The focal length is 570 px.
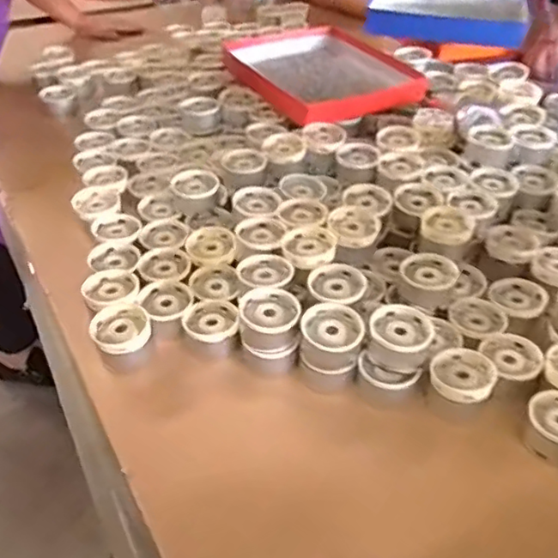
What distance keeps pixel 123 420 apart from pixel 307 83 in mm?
729

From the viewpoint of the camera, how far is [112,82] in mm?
1317

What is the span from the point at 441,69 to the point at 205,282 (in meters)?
0.731

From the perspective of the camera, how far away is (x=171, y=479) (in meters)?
0.557

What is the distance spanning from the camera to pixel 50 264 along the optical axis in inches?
32.19

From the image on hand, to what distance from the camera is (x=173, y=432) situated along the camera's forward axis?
59.3 centimetres

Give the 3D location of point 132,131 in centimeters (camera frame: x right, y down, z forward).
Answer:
(-26.4, -26.1, 106.9)

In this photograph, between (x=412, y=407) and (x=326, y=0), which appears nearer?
(x=412, y=407)

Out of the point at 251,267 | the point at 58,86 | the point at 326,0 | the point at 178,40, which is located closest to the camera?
the point at 251,267

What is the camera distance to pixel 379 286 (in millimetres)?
754

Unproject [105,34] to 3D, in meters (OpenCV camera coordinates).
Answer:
(-0.462, -0.641, 1.606)

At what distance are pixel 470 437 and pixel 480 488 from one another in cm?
5.7

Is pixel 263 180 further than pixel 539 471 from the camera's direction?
Yes

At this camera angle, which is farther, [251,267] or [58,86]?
[58,86]

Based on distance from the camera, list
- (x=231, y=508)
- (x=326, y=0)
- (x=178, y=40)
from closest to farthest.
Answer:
(x=231, y=508) → (x=178, y=40) → (x=326, y=0)

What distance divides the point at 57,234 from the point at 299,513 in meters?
0.542

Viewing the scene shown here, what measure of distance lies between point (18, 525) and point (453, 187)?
46.97 inches

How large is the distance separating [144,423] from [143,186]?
44.8 cm

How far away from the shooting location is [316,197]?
2.793 feet

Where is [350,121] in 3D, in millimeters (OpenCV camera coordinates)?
(124, -267, 1020)

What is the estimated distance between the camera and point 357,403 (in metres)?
0.621

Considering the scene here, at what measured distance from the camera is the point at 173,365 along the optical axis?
2.112 ft

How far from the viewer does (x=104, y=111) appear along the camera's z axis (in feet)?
3.736
